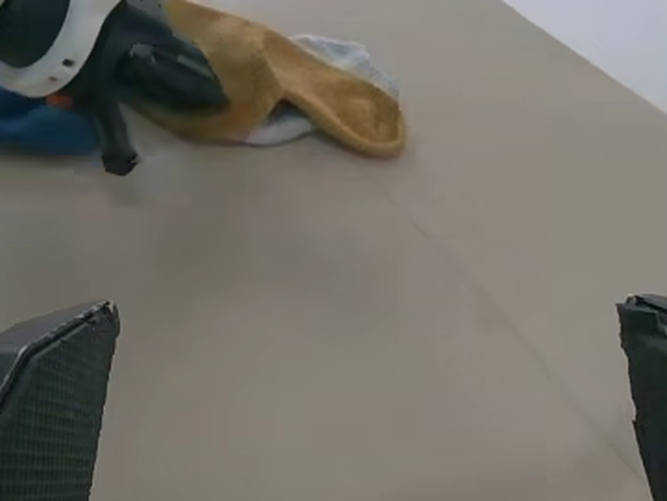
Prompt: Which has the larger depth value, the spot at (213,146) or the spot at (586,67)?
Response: spot at (586,67)

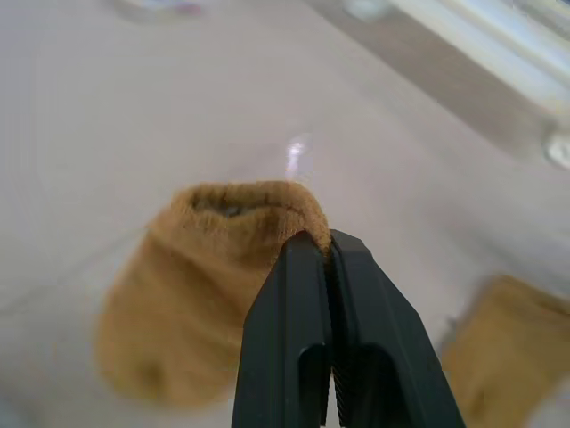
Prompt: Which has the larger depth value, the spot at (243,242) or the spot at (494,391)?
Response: spot at (494,391)

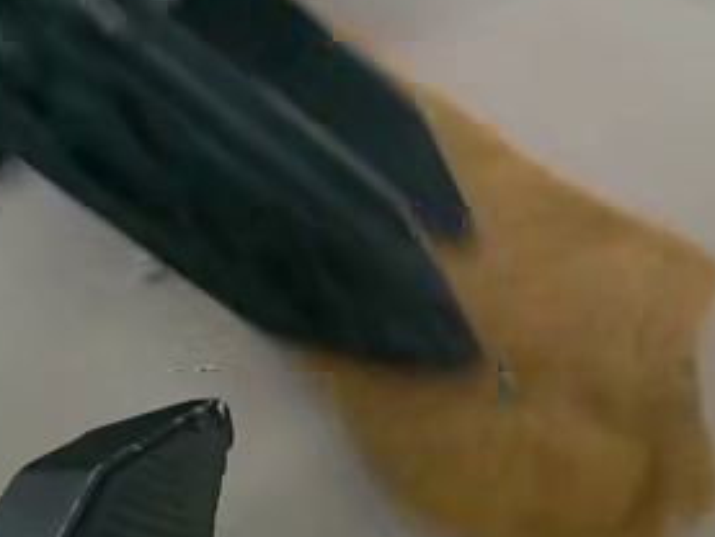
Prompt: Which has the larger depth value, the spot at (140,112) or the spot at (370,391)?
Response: spot at (370,391)

